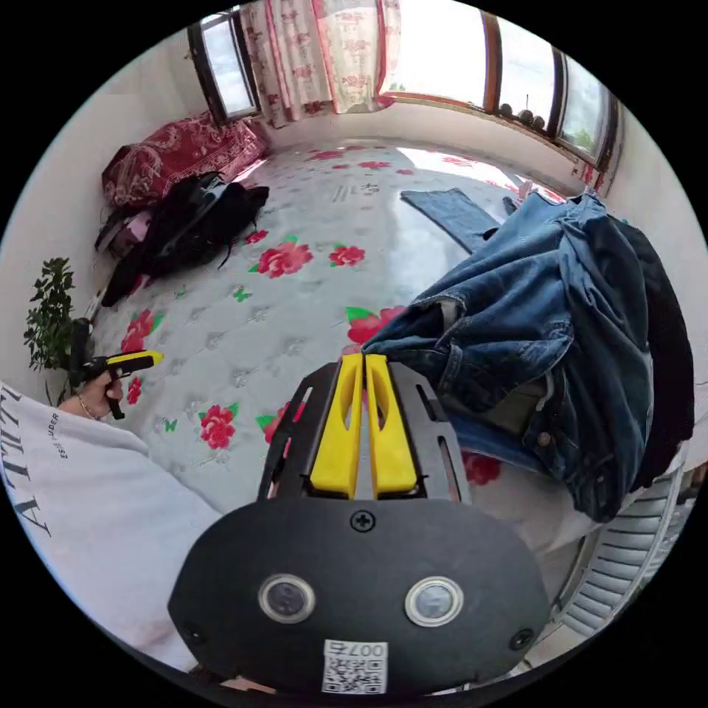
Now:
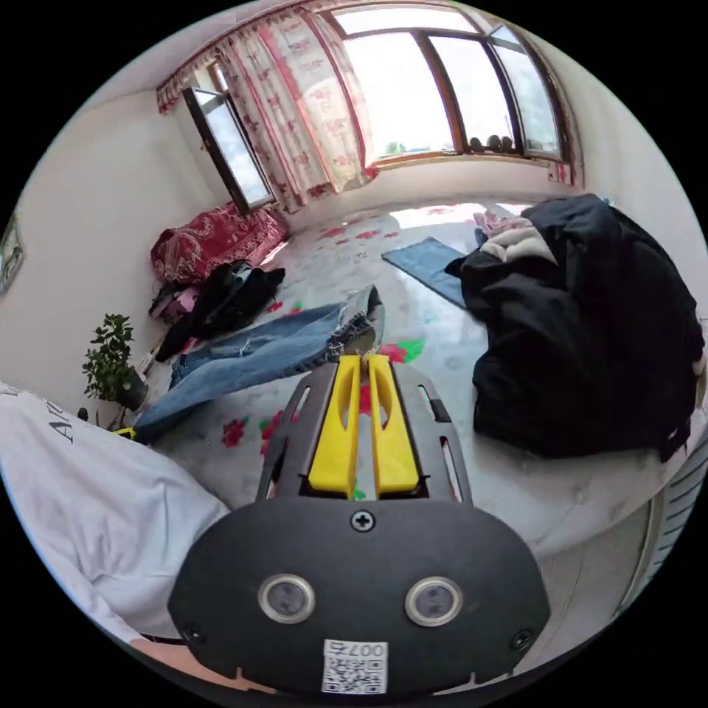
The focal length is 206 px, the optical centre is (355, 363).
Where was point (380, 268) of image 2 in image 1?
[402, 209]
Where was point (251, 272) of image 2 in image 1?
[227, 188]
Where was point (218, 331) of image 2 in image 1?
[176, 266]
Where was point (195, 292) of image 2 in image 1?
[149, 216]
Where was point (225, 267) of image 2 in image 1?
[190, 182]
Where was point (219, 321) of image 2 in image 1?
[178, 252]
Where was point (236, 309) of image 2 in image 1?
[203, 237]
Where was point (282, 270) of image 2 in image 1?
[266, 189]
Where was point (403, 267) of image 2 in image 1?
[431, 215]
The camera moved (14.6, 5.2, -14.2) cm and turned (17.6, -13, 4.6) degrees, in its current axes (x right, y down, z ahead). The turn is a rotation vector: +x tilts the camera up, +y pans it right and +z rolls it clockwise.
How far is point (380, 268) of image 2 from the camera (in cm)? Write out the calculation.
Match in image 1: (402, 209)
Lens distortion: too large to triangulate
Estimated depth ≈ 75.2 cm
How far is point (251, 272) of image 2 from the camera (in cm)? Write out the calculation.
Match in image 1: (227, 188)
Lens distortion: too large to triangulate
Estimated depth ≈ 75.3 cm
